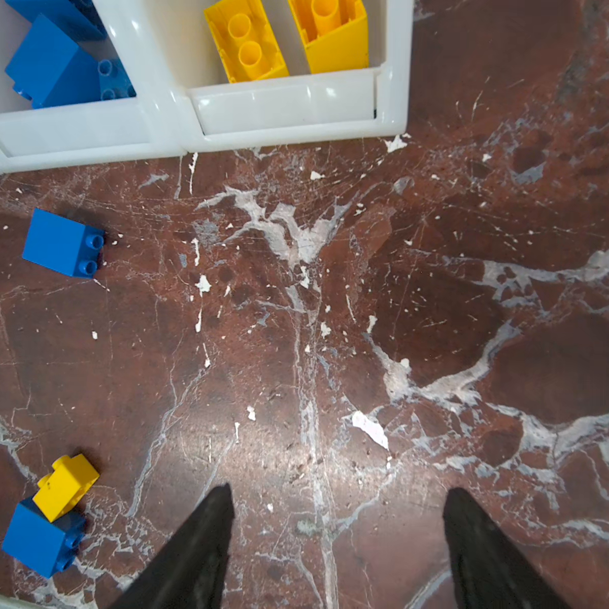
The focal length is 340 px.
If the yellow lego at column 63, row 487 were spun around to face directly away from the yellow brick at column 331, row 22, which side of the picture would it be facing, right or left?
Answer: left
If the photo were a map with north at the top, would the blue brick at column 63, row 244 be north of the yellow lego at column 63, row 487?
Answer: yes
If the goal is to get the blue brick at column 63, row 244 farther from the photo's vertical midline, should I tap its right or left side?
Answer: right
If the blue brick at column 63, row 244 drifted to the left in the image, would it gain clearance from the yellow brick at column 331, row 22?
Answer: yes
